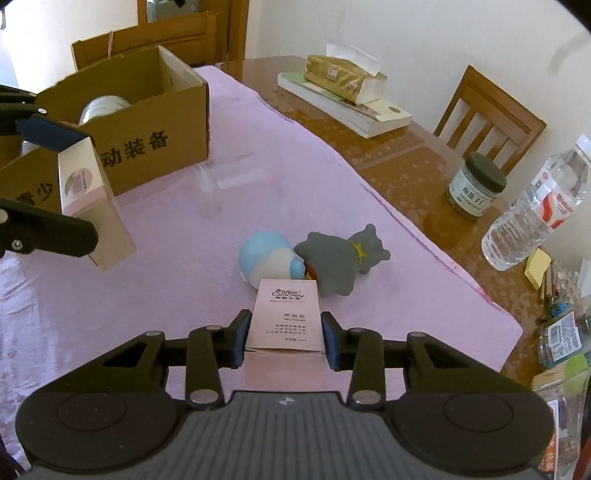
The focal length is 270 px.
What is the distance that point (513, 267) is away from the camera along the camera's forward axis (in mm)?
307

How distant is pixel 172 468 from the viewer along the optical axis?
0.03m

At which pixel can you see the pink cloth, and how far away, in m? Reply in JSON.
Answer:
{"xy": [226, 205], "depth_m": 0.287}

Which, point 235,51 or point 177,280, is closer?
point 177,280

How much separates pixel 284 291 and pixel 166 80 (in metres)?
0.39

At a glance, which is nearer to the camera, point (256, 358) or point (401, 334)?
point (256, 358)

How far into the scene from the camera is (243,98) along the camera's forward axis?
1.418 ft

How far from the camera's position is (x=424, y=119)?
1049mm

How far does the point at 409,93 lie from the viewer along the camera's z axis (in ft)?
3.41

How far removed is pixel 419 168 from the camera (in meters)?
0.39

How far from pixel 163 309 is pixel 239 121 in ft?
1.00

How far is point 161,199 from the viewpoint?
0.922 feet

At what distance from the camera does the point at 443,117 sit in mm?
908

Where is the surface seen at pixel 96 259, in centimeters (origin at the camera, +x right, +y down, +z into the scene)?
(-9.1, 0.3, 11.1)

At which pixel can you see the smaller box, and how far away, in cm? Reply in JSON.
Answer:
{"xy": [286, 317], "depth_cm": 13.5}

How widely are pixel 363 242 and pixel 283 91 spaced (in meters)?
0.41

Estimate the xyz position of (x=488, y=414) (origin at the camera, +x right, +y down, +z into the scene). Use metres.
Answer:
(0.044, 0.035, 0.040)

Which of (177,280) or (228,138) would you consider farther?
(228,138)

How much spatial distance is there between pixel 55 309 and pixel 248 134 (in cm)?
33.2
